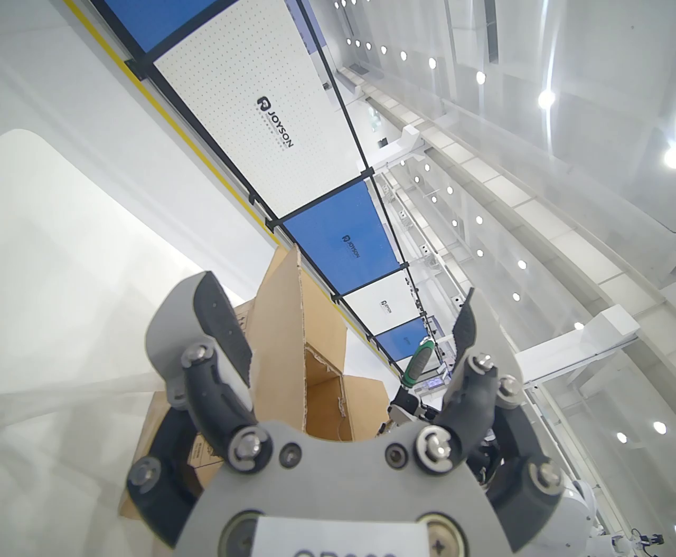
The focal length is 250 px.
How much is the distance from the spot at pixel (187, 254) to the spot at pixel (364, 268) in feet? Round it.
7 ft
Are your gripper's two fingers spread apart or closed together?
Spread apart
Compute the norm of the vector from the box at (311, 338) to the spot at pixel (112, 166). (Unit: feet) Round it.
4 ft
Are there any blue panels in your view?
Yes, there are blue panels among the white ones.
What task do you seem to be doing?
Possibly packing or unpacking a cardboard box
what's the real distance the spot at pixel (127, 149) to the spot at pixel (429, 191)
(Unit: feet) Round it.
28 ft
